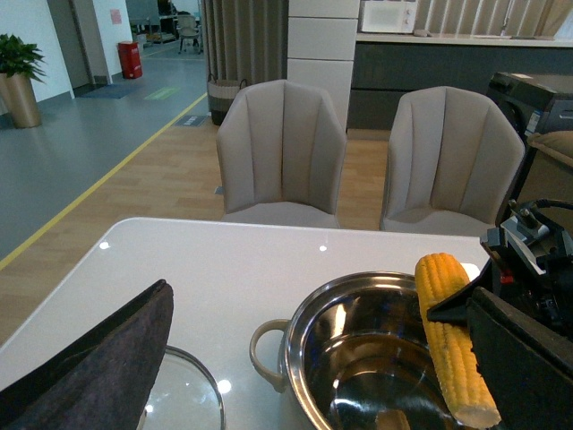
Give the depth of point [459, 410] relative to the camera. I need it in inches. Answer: Close to 10.2 in.
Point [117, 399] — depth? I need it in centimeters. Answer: The depth is 7.4 cm.
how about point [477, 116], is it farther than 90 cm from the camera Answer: Yes
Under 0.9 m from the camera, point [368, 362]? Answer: Yes
